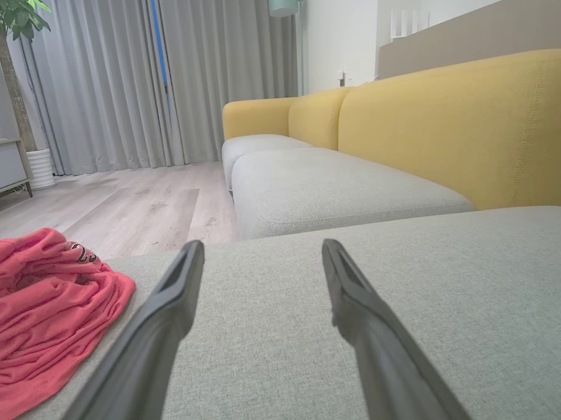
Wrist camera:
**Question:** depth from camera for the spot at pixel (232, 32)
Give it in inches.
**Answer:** Approximately 132.7 inches

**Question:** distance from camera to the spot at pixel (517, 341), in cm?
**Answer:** Approximately 24.7 centimetres

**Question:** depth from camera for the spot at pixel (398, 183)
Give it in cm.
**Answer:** Approximately 84.5 centimetres

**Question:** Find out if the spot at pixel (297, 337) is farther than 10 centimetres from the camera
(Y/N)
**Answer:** Y

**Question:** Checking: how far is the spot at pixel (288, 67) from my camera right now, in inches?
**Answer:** Approximately 142.0 inches

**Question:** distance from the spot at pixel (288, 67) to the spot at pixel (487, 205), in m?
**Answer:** Approximately 3.298 metres

